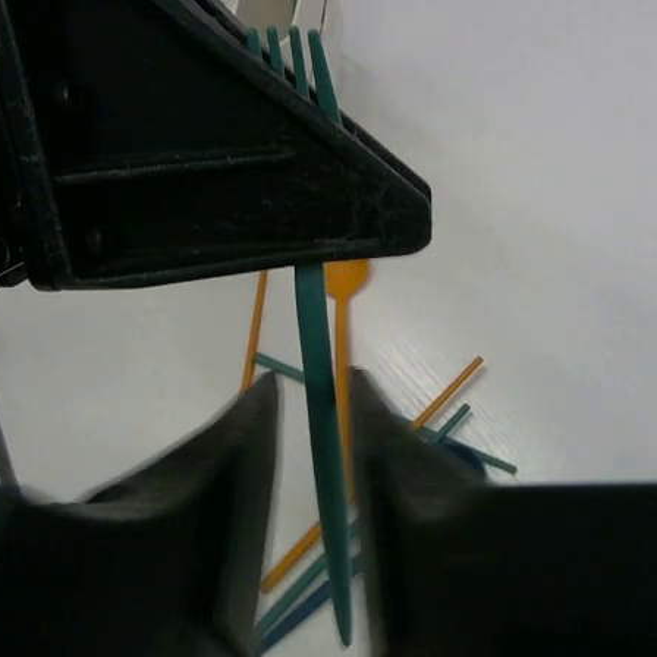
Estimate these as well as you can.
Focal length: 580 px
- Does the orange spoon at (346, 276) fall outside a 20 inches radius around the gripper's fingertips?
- no
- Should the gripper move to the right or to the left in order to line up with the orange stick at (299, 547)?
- left
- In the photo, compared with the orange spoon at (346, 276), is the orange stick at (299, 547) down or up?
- down
